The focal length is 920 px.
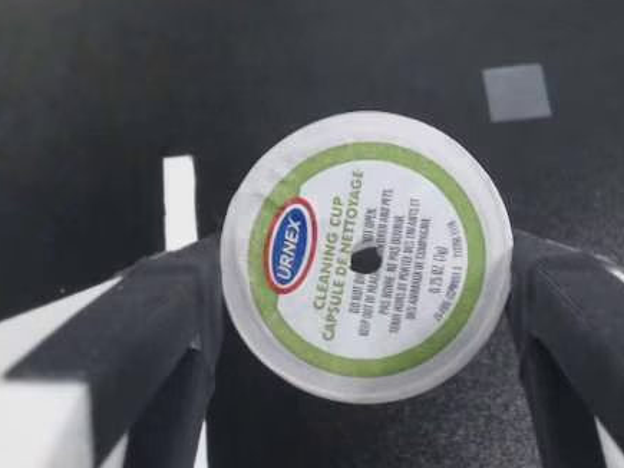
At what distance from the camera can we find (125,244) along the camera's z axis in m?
0.265

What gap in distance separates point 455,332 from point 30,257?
0.175 m

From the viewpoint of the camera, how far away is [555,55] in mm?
275

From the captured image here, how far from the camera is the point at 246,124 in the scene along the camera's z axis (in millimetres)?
274

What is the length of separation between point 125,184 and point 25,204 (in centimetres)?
2.9

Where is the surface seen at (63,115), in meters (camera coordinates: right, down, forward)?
(-0.074, -0.035, 0.278)

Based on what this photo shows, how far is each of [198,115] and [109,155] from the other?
0.028 meters

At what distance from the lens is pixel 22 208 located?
27.0cm

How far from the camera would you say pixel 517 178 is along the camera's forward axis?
26.4 centimetres

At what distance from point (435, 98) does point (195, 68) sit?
0.240ft

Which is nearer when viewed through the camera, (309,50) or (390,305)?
(390,305)

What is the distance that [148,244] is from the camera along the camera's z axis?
26.4 cm

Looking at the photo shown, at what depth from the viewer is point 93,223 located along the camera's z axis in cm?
26.7

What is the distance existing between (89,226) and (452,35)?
12.2cm

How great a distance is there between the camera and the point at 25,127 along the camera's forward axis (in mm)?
277

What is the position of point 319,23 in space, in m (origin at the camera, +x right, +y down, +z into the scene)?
(0.002, -0.065, 0.282)

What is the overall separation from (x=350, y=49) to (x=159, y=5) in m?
0.061

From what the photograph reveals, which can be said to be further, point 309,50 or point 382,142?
point 309,50

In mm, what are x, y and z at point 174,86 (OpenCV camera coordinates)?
(-41, -44, 279)

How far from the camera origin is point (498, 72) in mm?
274
